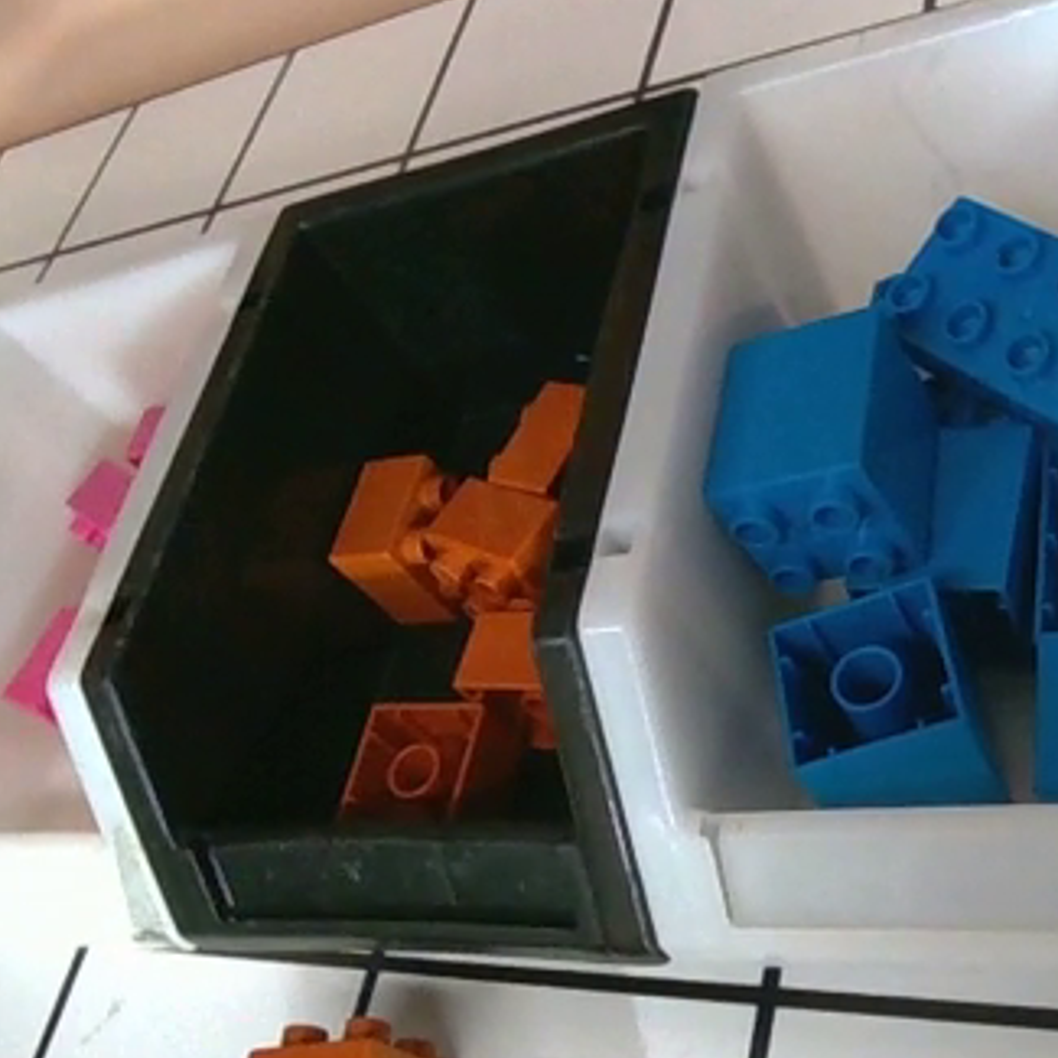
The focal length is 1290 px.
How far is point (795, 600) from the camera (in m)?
0.27
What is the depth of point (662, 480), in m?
0.23
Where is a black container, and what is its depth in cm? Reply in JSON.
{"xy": [418, 301], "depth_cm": 33.8}
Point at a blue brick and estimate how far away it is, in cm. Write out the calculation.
Pixel: (880, 708)
Opposite edges: (789, 746), (968, 686)
Span in the image = sqrt((968 - 789)**2 + (746 - 686)**2) = 189 px
Physical span ~ 3.3 cm
Distance from the camera = focal length * physical span / span in the image = 1290 * 3.3 / 189 = 22.5 cm
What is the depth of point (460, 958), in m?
0.29
